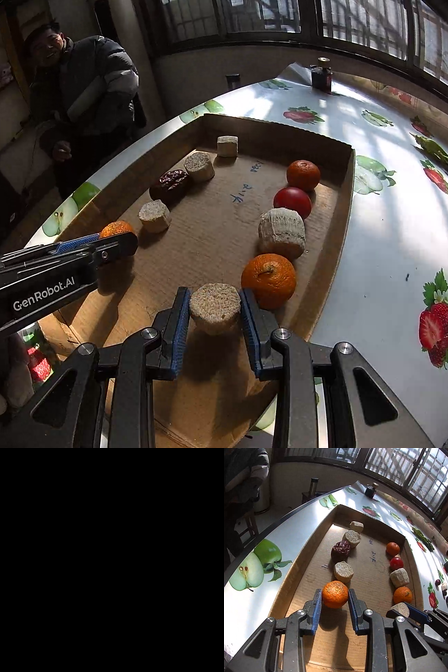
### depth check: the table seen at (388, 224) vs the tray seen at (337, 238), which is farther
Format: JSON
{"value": "table"}

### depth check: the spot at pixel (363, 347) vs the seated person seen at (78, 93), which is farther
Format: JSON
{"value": "seated person seen at (78, 93)"}

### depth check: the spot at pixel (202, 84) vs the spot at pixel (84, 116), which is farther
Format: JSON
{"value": "spot at pixel (202, 84)"}

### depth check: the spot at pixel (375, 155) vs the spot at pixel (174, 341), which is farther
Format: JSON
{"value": "spot at pixel (375, 155)"}

